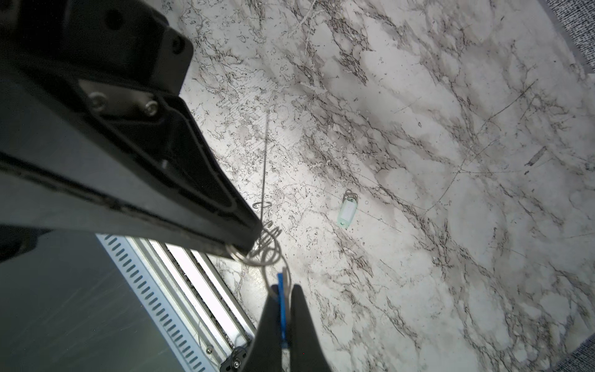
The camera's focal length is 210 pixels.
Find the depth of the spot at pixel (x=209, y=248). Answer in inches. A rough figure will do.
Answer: 3 in from the camera.
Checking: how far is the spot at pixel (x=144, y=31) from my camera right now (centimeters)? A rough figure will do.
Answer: Roughly 9 cm from the viewpoint.
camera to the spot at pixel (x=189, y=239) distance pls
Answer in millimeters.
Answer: Close to 69 mm.
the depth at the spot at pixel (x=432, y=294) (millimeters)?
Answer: The depth is 356 mm.
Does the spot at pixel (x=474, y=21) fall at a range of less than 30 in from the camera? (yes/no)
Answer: Yes
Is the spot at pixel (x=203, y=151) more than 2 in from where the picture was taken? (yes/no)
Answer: Yes
